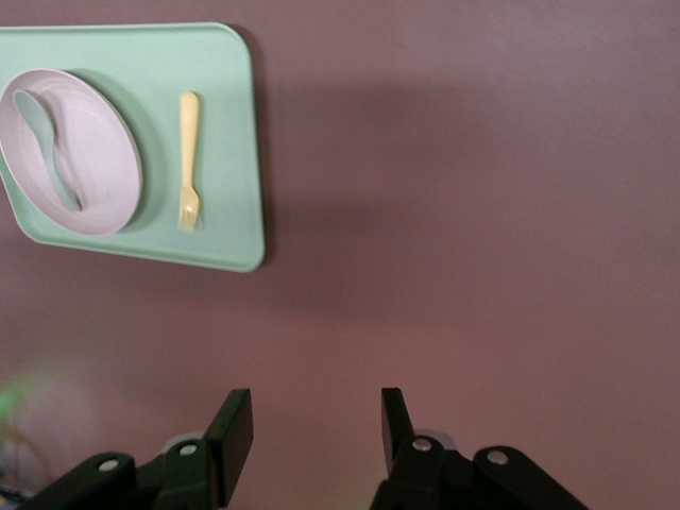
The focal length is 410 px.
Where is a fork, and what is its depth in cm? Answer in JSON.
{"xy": [189, 202], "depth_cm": 48.5}
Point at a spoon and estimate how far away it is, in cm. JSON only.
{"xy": [34, 112], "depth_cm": 47.4}
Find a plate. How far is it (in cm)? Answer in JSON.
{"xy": [96, 149], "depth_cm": 49.3}
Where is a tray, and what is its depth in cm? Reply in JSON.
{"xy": [140, 64], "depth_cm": 43.5}
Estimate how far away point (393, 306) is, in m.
0.473
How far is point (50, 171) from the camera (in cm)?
50.1
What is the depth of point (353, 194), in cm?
43.2
